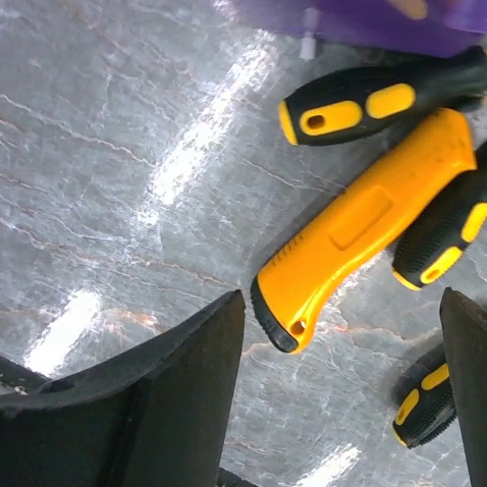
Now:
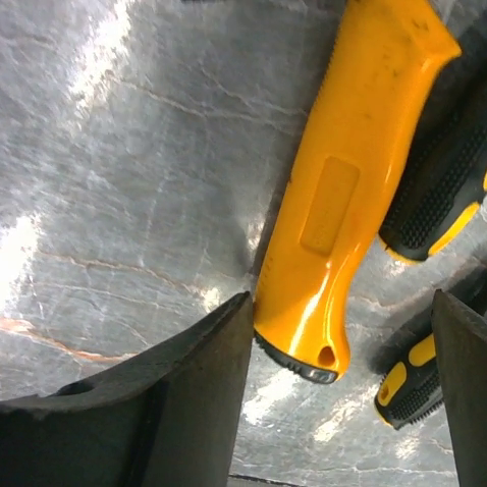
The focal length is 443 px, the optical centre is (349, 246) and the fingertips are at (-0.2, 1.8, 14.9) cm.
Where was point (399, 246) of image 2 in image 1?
[403, 269]
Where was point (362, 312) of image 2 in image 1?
[387, 343]
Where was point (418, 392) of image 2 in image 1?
[427, 411]
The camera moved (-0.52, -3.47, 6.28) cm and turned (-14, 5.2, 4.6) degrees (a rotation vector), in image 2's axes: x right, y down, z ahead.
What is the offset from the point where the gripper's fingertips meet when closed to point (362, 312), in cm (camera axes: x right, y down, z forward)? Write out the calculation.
Match in image 1: (387, 343)
Lens distortion: small
Without the rotation = (387, 343) rotated by (14, -5.2, -4.6) degrees = (349, 231)
Disparity in y = 231 - 312 = -81 px
Pixels from centre = 231 - 246 = -15 px
Depth = (focal length * move down - pixels from centre * move ahead) / disparity = (443 * (-3.47) - (-15) * 6.28) / (-81) = (-1537.21 - (-94.2)) / (-81) = -1443.01 / (-81) = 17.8 cm
Right of the camera = (x - centre x) * depth / focal length = (362 - 349) * 17.8 / 443 = 0.5 cm
Down from the camera = (y - centre y) * depth / focal length = (312 - 246) * 17.8 / 443 = 2.7 cm
Offset = (right, down, depth) - fingertips = (0.5, 2.7, 17.8) - (-0.2, 1.8, 14.9) = (0.7, 0.9, 2.9) cm
Between the fingers? no
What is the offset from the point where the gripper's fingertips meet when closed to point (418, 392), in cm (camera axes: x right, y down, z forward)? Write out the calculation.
Match in image 1: (427, 411)
Lens distortion: small
Without the rotation = (427, 411) rotated by (14, -5.2, -4.6) degrees = (391, 290)
Disparity in y = 290 - 392 = -102 px
Pixels from centre = 290 - 246 = 44 px
Depth = (focal length * move down - pixels from centre * move ahead) / disparity = (443 * (-3.47) - 44 * 6.28) / (-102) = (-1537.21 - 276.32) / (-102) = -1813.53 / (-102) = 17.8 cm
Right of the camera = (x - centre x) * depth / focal length = (418 - 349) * 17.8 / 443 = 2.8 cm
Down from the camera = (y - centre y) * depth / focal length = (392 - 246) * 17.8 / 443 = 5.9 cm
Offset = (right, down, depth) - fingertips = (2.8, 5.9, 17.8) - (-0.2, 1.8, 14.9) = (3.0, 4.1, 2.9) cm
Between the fingers? no
